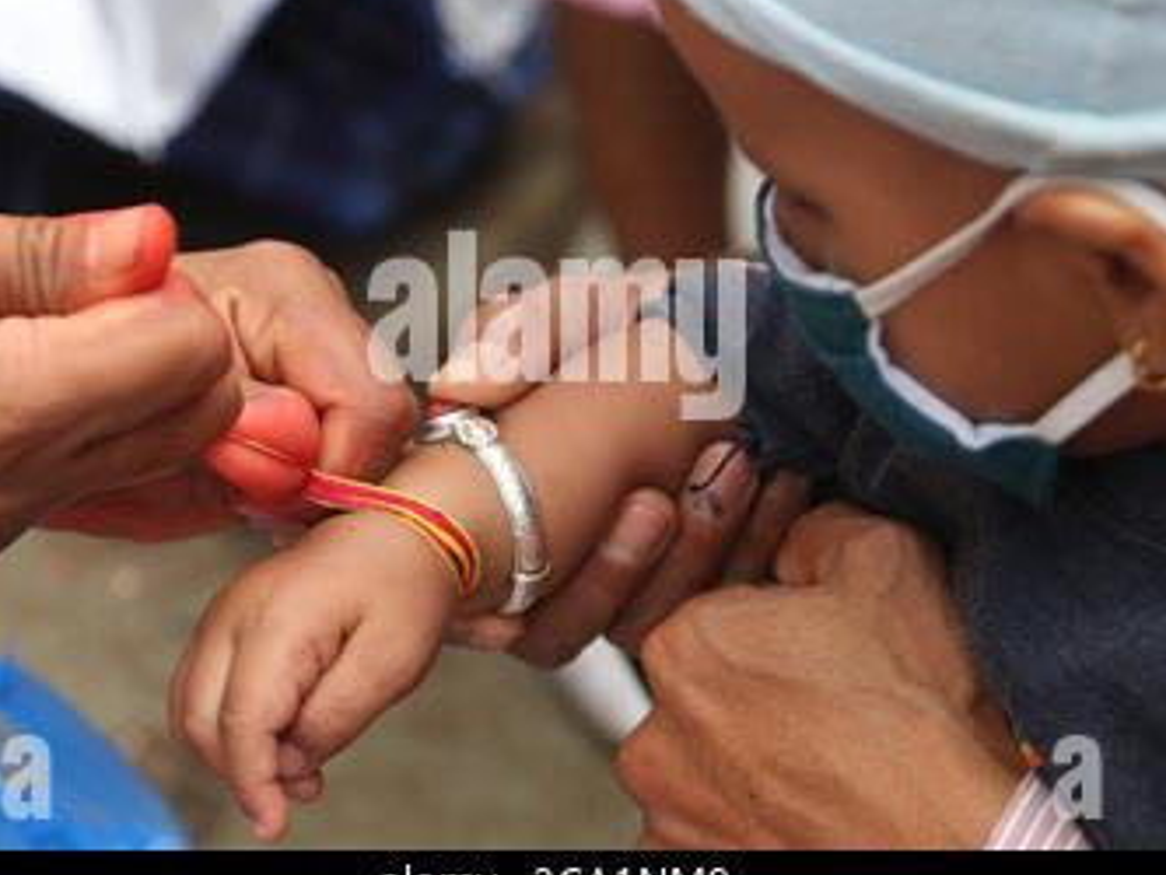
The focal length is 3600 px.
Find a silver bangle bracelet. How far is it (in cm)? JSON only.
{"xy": [509, 495], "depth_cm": 81.3}
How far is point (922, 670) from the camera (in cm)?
80.5
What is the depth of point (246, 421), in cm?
76.4
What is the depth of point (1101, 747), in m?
0.763
